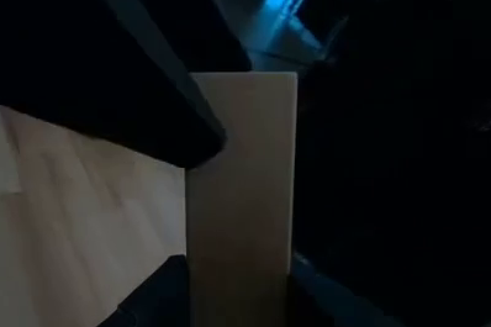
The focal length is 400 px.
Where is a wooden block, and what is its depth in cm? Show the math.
Pixel: (238, 188)
Edge pixels: (186, 225), (290, 228)
Size in pixels = sqrt((290 - 186)**2 + (228 - 225)**2) = 104 px
Physical size ~ 2.4 cm
Depth = focal length * physical size / size in pixels = 400 * 2.4 / 104 = 9.2 cm
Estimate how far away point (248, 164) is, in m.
0.09
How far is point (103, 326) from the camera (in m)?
0.07
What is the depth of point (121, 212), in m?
0.42
